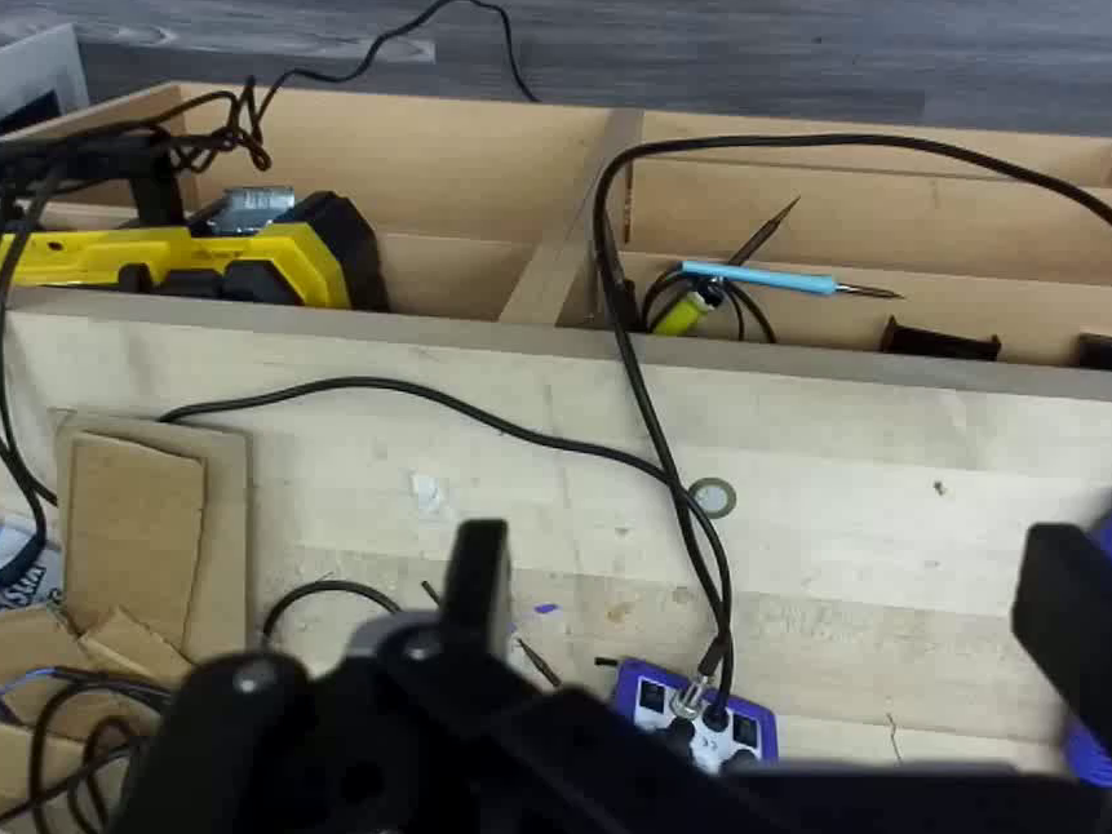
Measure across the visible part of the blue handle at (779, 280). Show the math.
Physical size ≈ 12.3 cm
Endpoints: (681, 269), (835, 287)
Size in pixels = sqrt((835 - 681)^2 + (287 - 269)^2) = 155 px
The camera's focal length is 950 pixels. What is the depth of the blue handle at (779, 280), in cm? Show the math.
Distance = focal length * physical size / size in pixels = 950 * 12.3 / 155 = 75.4 cm
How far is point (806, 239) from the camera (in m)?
1.086
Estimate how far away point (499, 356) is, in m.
0.487
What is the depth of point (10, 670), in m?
0.571
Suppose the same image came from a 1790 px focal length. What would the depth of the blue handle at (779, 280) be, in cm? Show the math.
Distance = focal length * physical size / size in pixels = 1790 * 12.3 / 155 = 142.0 cm
